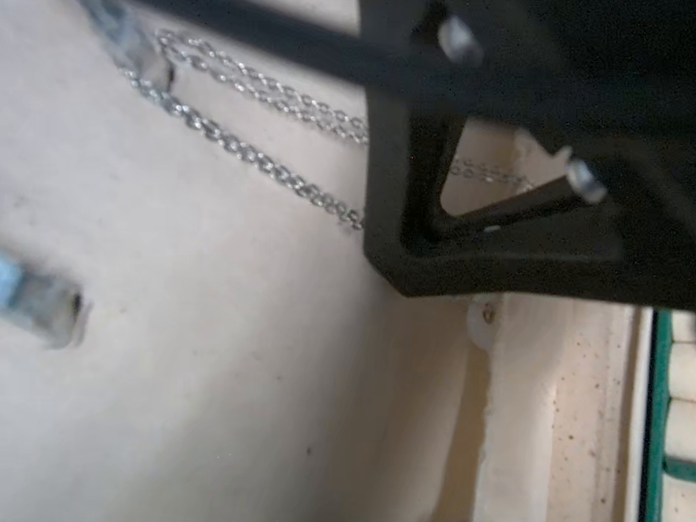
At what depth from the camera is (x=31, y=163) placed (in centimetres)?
8.5

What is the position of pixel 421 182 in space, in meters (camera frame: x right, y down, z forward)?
(0.014, -0.013, 0.089)

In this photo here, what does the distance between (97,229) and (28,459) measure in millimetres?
31

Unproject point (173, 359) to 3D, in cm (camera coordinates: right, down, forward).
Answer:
(-2.6, 1.5, 8.7)

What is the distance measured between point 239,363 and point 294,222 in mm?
27

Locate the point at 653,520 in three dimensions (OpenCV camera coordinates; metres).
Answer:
(0.084, 0.068, 0.117)

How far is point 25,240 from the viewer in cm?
8.2

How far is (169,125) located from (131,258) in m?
0.02

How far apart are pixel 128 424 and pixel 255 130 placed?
0.05m

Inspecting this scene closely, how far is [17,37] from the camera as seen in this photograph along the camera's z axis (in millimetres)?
87

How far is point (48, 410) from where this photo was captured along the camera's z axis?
0.258ft

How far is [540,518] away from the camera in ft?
0.41

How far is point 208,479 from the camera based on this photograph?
3.38 inches

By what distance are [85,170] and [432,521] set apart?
3.49 inches

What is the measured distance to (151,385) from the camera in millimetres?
85

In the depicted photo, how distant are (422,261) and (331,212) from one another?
0.02m

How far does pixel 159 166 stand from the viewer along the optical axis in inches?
3.68

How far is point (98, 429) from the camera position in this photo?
0.08m
